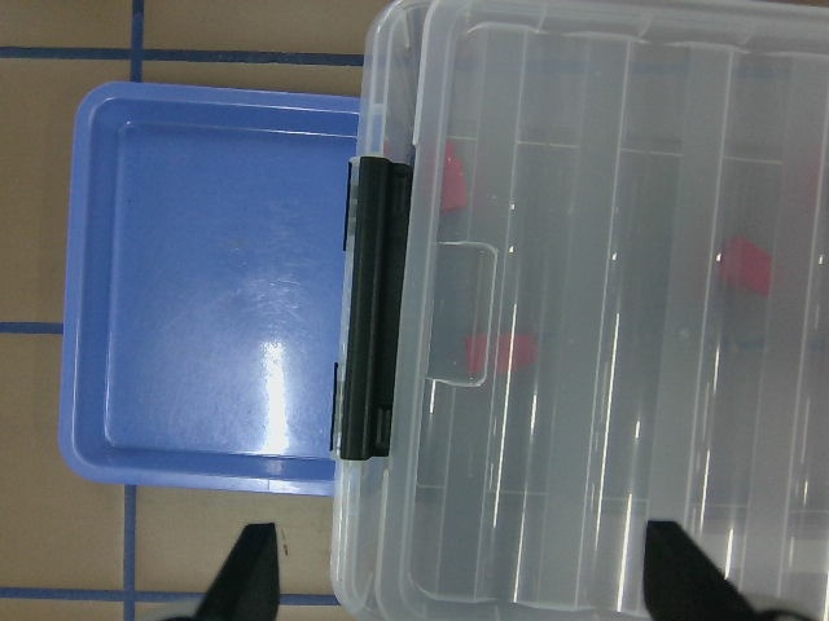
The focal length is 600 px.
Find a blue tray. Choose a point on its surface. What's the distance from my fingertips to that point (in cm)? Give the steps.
Where the fingertips would meet: pixel (464, 528), depth ≈ 16.0 cm
Blue tray: pixel (209, 210), depth ≈ 52.0 cm
Ahead = object depth − fingertip depth = 52.0 − 16.0 = 36.0 cm
Right of the fingertips ≈ -19.5 cm
Down from the fingertips ≈ -14.5 cm
Total distance = √(ahead² + right² + down²) = √(36.0² + (-19.5)² + (-14.5)²) = 43.4 cm
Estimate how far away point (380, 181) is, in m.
0.348
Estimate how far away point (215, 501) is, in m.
0.524
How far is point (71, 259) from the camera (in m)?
0.494
